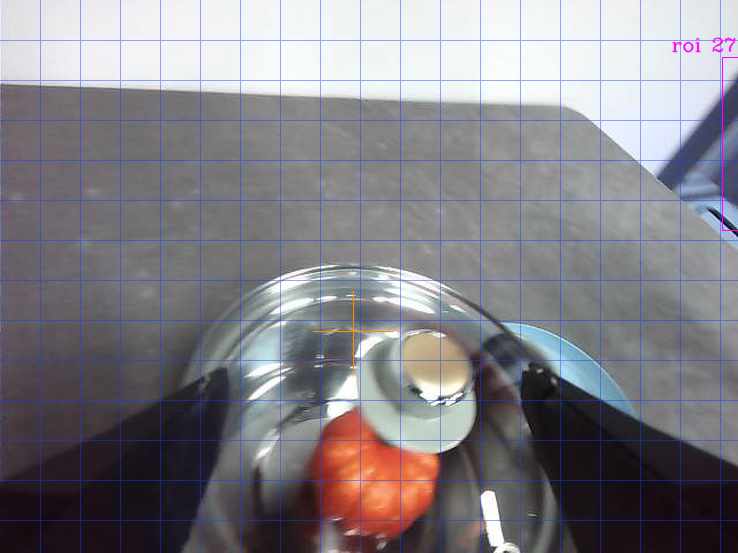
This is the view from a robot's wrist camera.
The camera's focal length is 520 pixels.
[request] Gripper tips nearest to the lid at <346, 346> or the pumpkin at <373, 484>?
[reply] pumpkin
